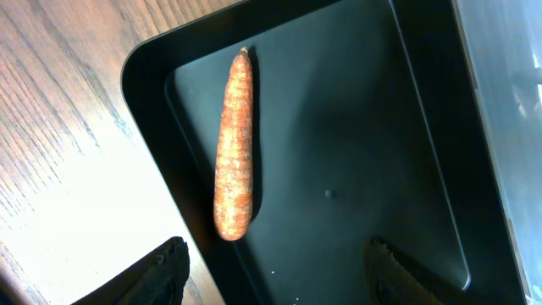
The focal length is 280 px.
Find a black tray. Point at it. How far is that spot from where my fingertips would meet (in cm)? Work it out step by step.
Where the fingertips would meet: pixel (270, 250), depth ~ 9.5 cm
Black tray: pixel (343, 142), depth ~ 20.2 cm
Forward = object depth - fingertip depth = 20.2 - 9.5 = 10.7 cm
Right of the fingertips ~ 5.3 cm
Down from the fingertips ~ -4.1 cm
Total distance = sqrt(forward**2 + right**2 + down**2) = sqrt(10.7**2 + 5.3**2 + (-4.1)**2) = 12.6 cm
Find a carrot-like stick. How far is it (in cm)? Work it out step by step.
Position in the image: (232, 204)
Opposite edges: (232, 240), (234, 59)
Size in pixels = sqrt((234 - 232)**2 + (240 - 59)**2) = 181 px
Real size ~ 12.1 cm
Depth = focal length * real size / size in pixels = 280 * 12.1 / 181 = 18.7 cm
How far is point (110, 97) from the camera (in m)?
0.194
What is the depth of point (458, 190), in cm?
20.2
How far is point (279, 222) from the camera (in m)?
0.212
